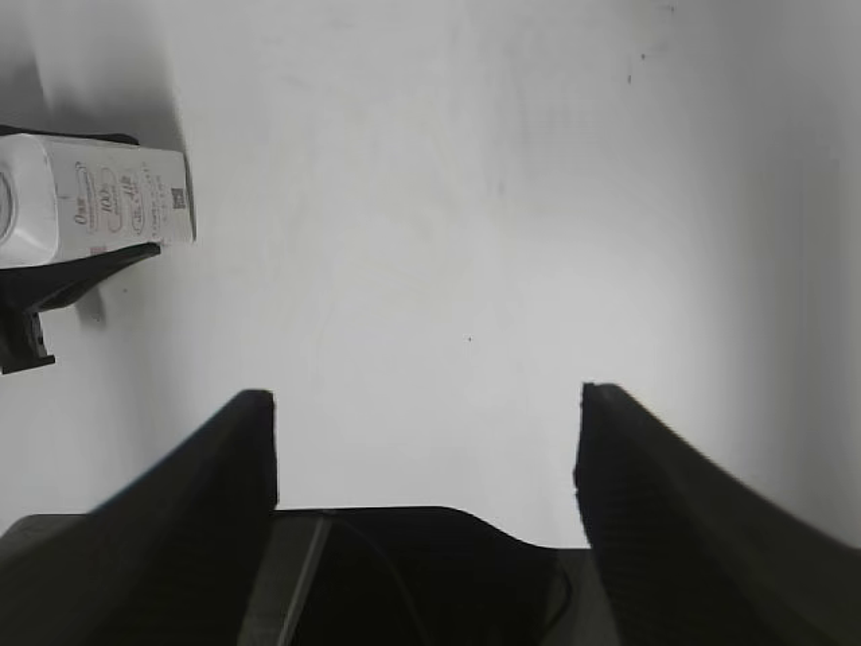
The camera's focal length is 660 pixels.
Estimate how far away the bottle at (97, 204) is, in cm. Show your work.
Actual size: about 5.4 cm
Edge pixels: (97, 140), (97, 253)
Apparent size = 253 - 140 = 113 px
Depth = focal length * actual size / apparent size = 660 * 5.4 / 113 = 31.5 cm
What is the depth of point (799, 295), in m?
0.29
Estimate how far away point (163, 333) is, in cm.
39.9
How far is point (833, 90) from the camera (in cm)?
27.4
